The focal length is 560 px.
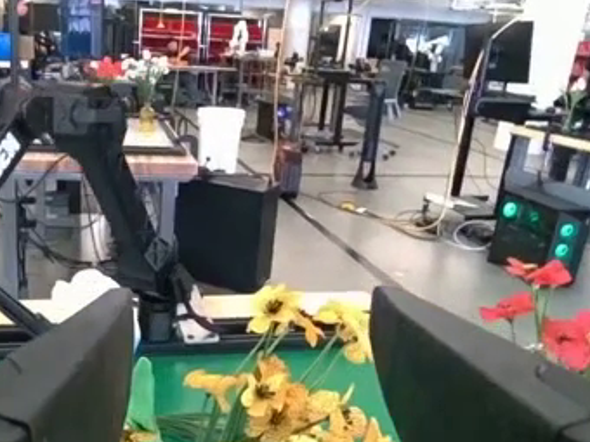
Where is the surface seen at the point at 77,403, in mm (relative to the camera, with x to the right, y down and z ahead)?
(-27, 23, 67)

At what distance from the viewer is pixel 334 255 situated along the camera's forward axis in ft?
12.828

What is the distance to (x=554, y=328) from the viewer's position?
37.5cm

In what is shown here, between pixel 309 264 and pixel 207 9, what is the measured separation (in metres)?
2.541

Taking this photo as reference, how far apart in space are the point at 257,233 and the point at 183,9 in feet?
8.467

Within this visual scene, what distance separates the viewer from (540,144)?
408.1 cm

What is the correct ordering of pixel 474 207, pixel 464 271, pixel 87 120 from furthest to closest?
pixel 474 207 → pixel 464 271 → pixel 87 120

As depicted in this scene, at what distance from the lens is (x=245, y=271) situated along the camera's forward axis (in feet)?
10.433

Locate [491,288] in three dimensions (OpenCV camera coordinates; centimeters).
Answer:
(114.9, 40.5, 361.2)

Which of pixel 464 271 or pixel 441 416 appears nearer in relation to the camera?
pixel 441 416

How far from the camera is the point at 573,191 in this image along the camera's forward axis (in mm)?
3823

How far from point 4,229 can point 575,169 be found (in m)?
3.491

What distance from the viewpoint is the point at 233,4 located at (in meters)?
4.925

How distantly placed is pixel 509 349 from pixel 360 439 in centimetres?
22.8

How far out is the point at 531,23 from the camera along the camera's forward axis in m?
4.228

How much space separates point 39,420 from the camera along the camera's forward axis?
2.21 inches

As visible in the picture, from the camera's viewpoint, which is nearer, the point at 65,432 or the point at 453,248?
the point at 65,432

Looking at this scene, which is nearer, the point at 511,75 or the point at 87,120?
the point at 87,120

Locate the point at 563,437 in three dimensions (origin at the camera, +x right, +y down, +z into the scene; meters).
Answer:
(0.027, 0.023, 0.064)

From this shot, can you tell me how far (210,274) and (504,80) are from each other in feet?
8.454

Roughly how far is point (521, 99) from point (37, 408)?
453.3 cm

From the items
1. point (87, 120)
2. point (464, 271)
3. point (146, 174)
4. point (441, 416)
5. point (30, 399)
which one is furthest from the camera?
point (464, 271)

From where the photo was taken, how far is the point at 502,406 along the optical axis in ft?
0.236
